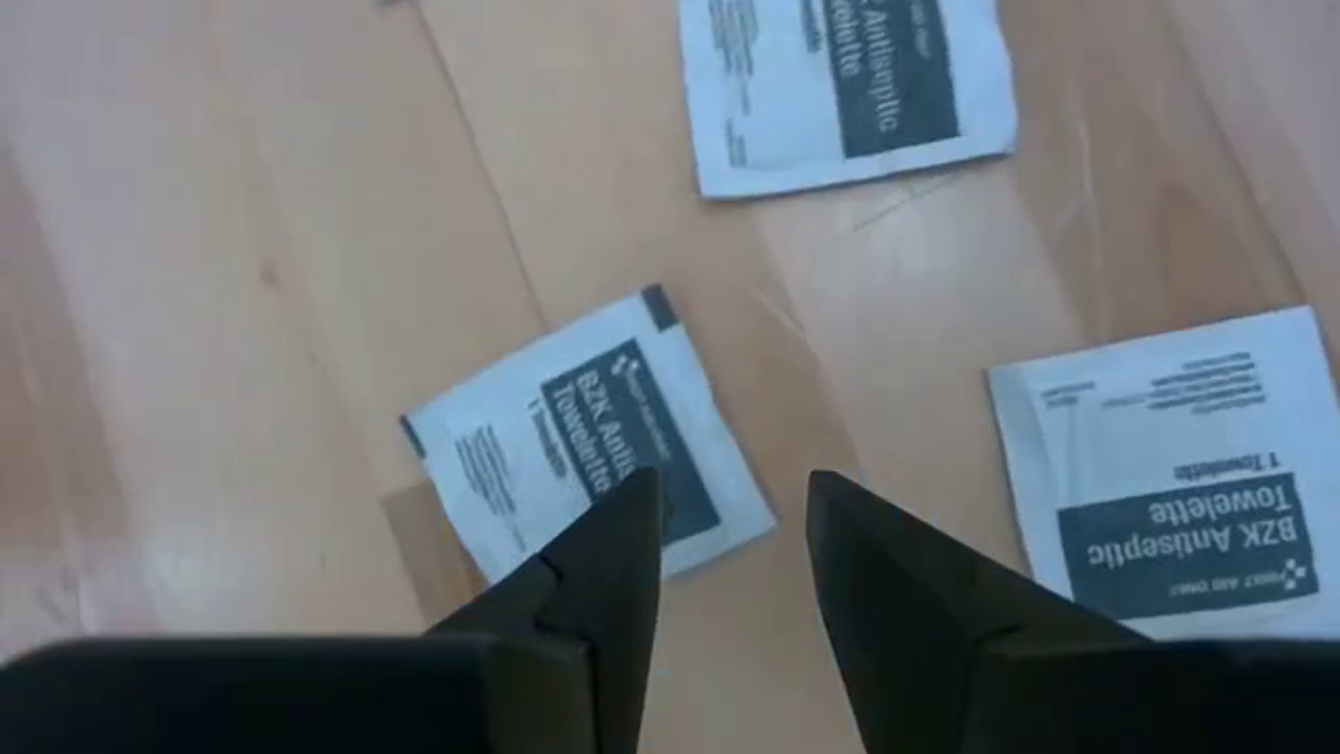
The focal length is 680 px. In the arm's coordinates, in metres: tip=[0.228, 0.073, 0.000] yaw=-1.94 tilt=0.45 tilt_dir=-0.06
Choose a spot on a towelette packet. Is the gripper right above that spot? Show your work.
Towelette packet: pixel (593, 449)
Where the gripper would land: (744, 488)
Gap right in the image ≈ -0.027 m
Gap up in the image ≈ 0.007 m
Image right, in the arm's axes = (cos(yaw), sin(yaw)) = (cos(-1.94), sin(-1.94)) = (-0.361, -0.933)
Image up, in the arm's axes = (-sin(yaw), cos(yaw)) = (0.933, -0.361)
Move = gap right · image right + gap up · image up = -0.027 · (-0.361, -0.933) + 0.007 · (0.933, -0.361) = (0.016, 0.023) m
Goal = tip + move = (0.228, 0.073) + (0.016, 0.023) = (0.244, 0.096) m
Distance to move = √(0.016² + 0.023²) = 0.028 m
Lined up (within 0.02 m)? 0.028 ≥ 0.02, so no
